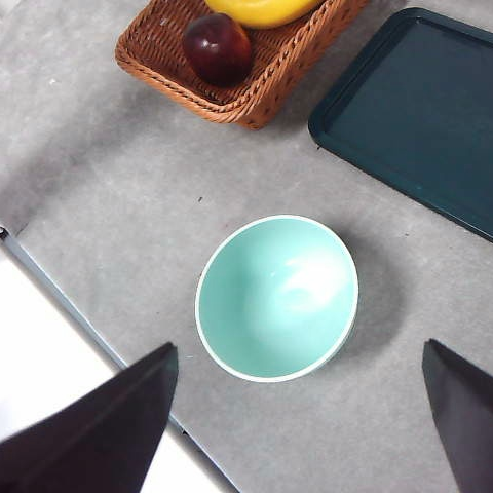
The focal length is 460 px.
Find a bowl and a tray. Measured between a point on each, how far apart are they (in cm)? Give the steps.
Bowl: at (276, 298), depth ≈ 37.6 cm
Tray: at (477, 133), depth ≈ 37.8 cm
Offset in the image plane ≈ 21.1 cm
Depth offset = 37.8 − 37.6 = 0.2 cm
Total distance = √(offset in the image plane² + depth offset²) = √(21.1² + 0.2²) = 21.1 cm
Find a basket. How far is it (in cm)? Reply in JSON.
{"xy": [256, 87], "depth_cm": 39.0}
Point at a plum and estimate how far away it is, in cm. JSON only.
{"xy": [217, 48], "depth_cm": 42.9}
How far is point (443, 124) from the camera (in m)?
0.390
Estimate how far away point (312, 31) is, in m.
0.393
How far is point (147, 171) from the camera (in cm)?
47.6
